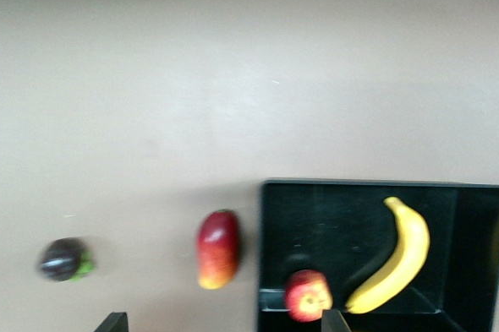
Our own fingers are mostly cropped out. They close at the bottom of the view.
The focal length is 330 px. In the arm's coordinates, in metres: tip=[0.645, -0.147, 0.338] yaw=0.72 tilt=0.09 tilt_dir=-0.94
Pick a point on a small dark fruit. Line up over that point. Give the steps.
Small dark fruit: at (64, 259)
Spot straight below the gripper: (243, 194)
Offset right in the image ≈ -0.258 m
Offset up in the image ≈ -0.082 m
Image right, in the arm's axes = (cos(yaw), sin(yaw)) = (cos(0.72), sin(0.72)) = (0.752, 0.659)
Image up, in the arm's axes = (-sin(yaw), cos(yaw)) = (-0.659, 0.752)
Move = offset right × image right + offset up × image up = -0.258 × (0.752, 0.659) + (-0.082) × (-0.659, 0.752) = (-0.140, -0.232) m
New position = tip + move = (0.645, -0.147) + (-0.140, -0.232) = (0.505, -0.379) m
Length of the move = √((-0.140)² + (-0.232)²) = 0.271 m
Already lined up (within 0.02 m)? 0.271 ≥ 0.02, so no
